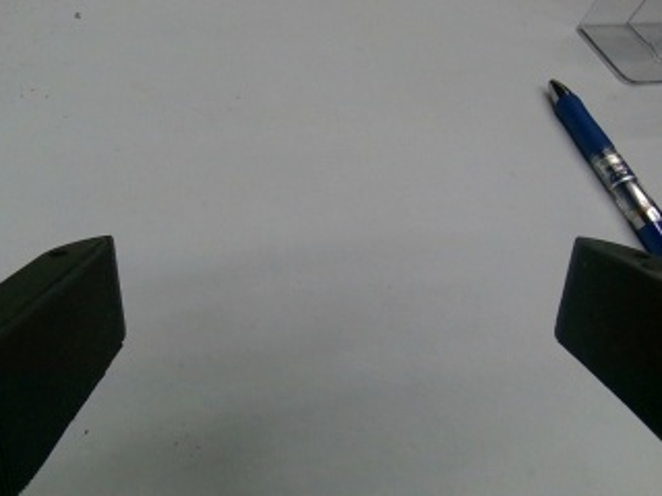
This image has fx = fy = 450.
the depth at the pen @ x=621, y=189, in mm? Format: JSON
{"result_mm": 211}
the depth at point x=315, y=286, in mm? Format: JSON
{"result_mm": 164}
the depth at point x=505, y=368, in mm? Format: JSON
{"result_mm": 161}
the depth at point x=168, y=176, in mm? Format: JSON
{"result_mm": 177}
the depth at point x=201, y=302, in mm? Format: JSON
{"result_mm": 152}
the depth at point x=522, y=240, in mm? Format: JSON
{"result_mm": 194}
